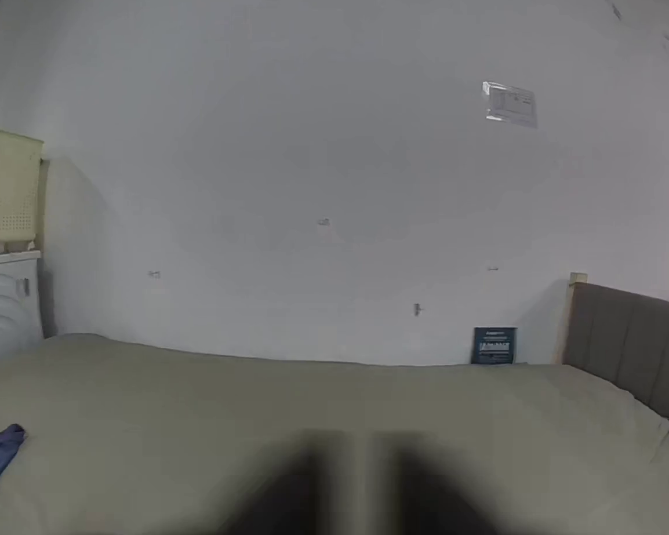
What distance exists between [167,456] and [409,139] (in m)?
1.126

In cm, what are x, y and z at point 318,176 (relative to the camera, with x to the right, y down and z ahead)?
(-5.7, -30.9, 109.6)

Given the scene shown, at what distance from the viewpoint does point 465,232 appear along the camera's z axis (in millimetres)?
1077

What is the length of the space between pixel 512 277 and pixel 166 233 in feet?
4.208

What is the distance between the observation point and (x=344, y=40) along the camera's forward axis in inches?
41.69

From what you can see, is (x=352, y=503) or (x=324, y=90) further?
(x=324, y=90)

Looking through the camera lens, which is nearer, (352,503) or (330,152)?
(352,503)

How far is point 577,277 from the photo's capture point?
3.258 ft

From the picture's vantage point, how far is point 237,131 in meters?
1.102

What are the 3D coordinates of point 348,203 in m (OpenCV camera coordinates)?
(0.046, -0.217, 1.095)

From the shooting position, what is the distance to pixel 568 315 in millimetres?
992

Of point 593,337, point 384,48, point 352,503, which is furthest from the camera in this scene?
point 384,48

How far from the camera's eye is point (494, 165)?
1.057 m

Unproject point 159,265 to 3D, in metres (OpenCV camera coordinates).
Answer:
(-0.664, -0.015, 1.147)

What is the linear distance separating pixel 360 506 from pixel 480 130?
1183 mm

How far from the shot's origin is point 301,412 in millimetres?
705

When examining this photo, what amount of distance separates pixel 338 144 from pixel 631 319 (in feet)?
3.531

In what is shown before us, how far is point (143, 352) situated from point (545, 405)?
1270 millimetres

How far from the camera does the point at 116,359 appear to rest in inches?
36.47

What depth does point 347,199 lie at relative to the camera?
109.5 cm

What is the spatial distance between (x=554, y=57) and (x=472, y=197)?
2.605 ft

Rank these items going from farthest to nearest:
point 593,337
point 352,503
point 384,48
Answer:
point 384,48, point 593,337, point 352,503

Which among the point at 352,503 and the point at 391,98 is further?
the point at 391,98
